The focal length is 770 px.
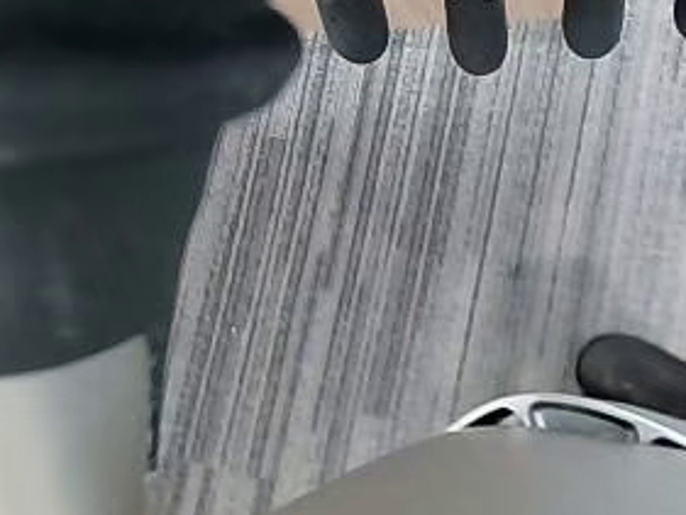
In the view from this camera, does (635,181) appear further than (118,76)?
Yes

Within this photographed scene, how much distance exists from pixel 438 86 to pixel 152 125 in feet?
1.989

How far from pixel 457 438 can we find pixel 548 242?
46.5cm

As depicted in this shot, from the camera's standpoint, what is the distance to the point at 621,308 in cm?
58.3

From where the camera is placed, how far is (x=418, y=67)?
25.50 inches

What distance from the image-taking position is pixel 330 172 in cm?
66.1

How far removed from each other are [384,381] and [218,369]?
0.144 metres

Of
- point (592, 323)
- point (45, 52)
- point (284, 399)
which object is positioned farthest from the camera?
point (284, 399)

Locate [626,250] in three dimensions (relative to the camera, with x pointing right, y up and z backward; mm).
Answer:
(223, 5, -586)

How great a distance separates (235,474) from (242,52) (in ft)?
2.084

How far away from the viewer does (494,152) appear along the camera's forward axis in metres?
0.623

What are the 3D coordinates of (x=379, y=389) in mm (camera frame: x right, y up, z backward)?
(30, -107, -632)

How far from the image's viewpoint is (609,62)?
1.977 ft

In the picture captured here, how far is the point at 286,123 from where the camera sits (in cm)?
67.7

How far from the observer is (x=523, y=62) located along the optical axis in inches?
24.49

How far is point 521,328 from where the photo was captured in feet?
1.981

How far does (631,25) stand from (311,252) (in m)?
0.327

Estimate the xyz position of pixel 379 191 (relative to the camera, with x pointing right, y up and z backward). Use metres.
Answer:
(0.031, 0.056, -0.647)

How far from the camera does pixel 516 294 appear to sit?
607mm

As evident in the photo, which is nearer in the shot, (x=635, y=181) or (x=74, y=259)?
(x=74, y=259)

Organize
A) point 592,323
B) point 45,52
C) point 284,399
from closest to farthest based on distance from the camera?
point 45,52
point 592,323
point 284,399

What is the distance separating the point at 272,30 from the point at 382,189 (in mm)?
589
